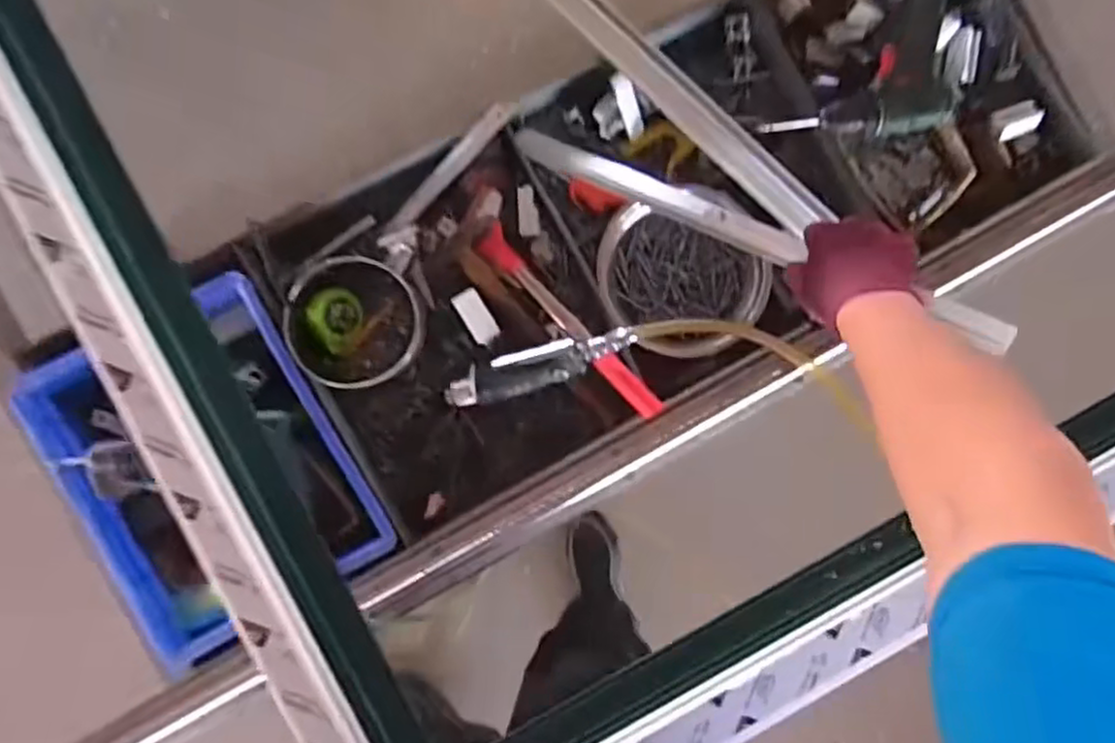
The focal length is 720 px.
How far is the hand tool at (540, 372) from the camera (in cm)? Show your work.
Edges: (445, 395), (636, 340)
True size across the line of sight ≈ 22.7 cm
Apparent size = √((636 - 445)² + (395 - 340)²) = 199 px
Distance = focal length · true size / apparent size = 720 · 22.7 / 199 = 82.1 cm
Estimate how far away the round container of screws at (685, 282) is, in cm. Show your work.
Edges: (595, 273), (773, 274)
True size across the line of sight ≈ 21.5 cm
Apparent size = √((773 - 595)² + (274 - 273)²) = 178 px
Distance = focal length · true size / apparent size = 720 · 21.5 / 178 = 87.0 cm
